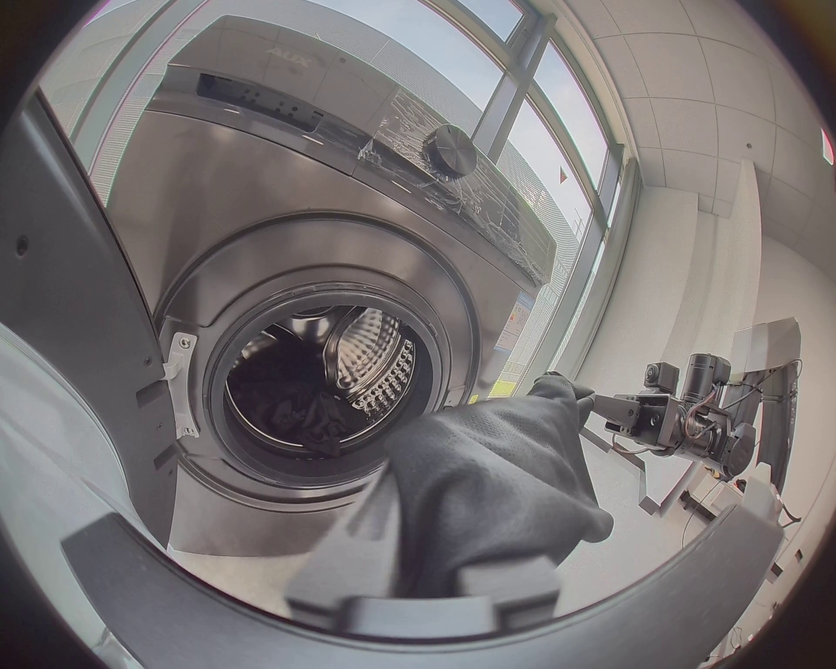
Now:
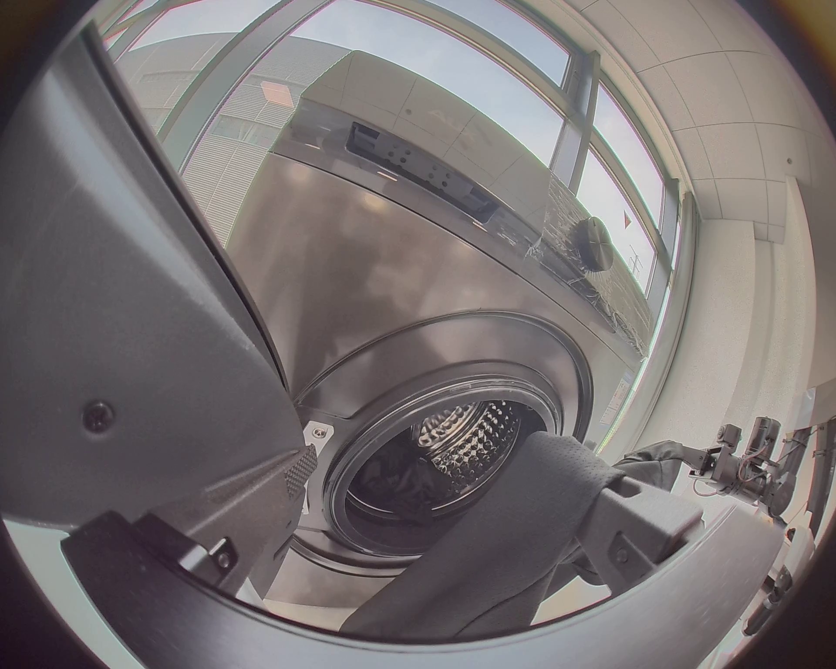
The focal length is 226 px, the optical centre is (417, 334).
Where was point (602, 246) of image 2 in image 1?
[461, 152]
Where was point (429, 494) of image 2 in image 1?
[340, 428]
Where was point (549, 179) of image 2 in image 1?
[397, 91]
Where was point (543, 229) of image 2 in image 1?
[377, 133]
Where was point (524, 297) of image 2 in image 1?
[362, 199]
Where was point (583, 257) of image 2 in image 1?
[433, 162]
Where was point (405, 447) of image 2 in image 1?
[313, 384]
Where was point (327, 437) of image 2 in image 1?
[192, 346]
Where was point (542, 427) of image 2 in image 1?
[425, 345]
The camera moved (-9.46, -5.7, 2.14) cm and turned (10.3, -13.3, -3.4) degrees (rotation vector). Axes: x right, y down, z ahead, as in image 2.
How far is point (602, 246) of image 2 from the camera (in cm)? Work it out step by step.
In image 1: (461, 152)
Lens distortion: too large to triangulate
Depth by eye ≈ 19.2 cm
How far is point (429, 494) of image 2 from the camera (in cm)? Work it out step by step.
In image 1: (340, 428)
Lens distortion: too large to triangulate
Depth by eye ≈ 37.9 cm
